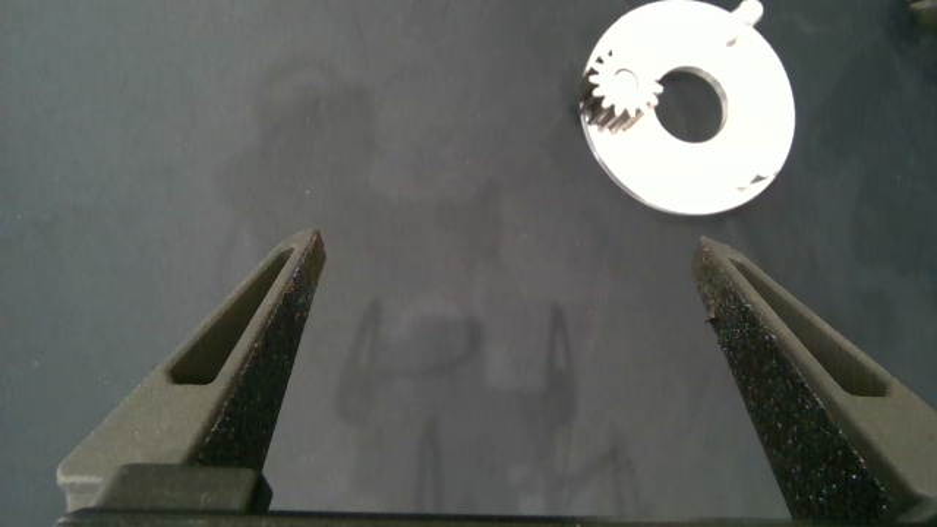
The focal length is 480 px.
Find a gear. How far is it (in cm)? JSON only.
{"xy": [620, 94], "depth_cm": 26.4}
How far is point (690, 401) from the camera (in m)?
0.280
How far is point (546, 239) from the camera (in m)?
0.282
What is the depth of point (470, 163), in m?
0.282
